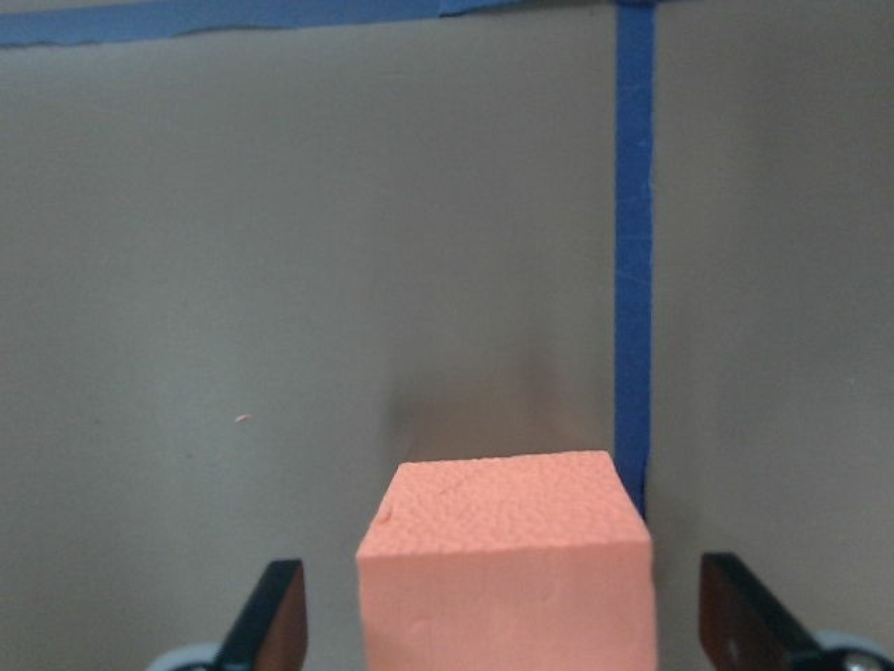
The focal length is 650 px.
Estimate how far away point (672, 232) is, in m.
0.174
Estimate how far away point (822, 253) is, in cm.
17.2
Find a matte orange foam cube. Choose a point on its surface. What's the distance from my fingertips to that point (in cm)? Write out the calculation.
Where the fingertips would meet: pixel (498, 571), depth ≈ 16.0 cm
Matte orange foam cube: pixel (500, 565), depth ≈ 12.5 cm
Ahead = object depth - fingertip depth = 12.5 - 16.0 = -3.5 cm
Right of the fingertips ≈ -0.2 cm
Down from the fingertips ≈ -1.4 cm
Total distance = √(ahead² + right² + down²) = √((-3.5)² + (-0.2)² + (-1.4)²) = 3.8 cm
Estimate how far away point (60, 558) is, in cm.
19.8
